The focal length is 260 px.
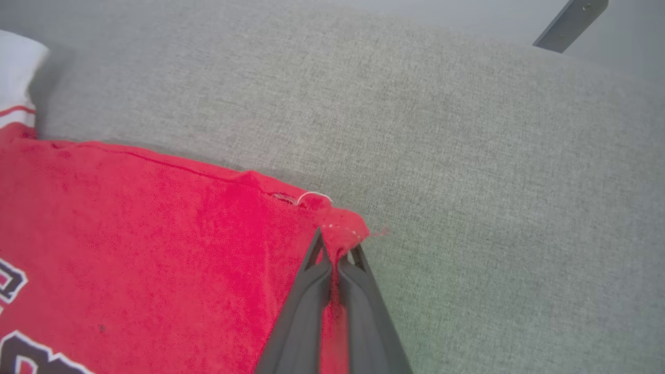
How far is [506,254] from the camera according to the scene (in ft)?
0.477

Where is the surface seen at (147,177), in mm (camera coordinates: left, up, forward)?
(110, 6, 150)

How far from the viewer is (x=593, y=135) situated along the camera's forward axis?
6.49 inches

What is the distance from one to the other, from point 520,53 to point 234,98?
0.209 m

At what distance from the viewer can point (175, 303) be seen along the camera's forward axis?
0.436 feet

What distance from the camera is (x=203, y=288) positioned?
13.4 centimetres

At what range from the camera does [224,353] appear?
0.127 meters

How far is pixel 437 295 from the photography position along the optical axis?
14.1 cm

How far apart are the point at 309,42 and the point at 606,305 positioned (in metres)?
0.254

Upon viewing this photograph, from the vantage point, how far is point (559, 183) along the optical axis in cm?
15.6

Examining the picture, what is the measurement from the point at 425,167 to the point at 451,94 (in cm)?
5.8

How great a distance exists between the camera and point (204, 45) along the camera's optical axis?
7.40 inches

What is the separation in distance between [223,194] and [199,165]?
24mm

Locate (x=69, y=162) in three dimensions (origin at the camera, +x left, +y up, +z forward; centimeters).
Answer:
(16.6, 1.6, 15.4)

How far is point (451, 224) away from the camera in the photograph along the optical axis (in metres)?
0.150

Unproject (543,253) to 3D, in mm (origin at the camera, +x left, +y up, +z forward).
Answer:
(-125, -39, 146)

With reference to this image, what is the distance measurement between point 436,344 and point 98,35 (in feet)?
1.082

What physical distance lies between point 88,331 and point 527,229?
10.10 inches
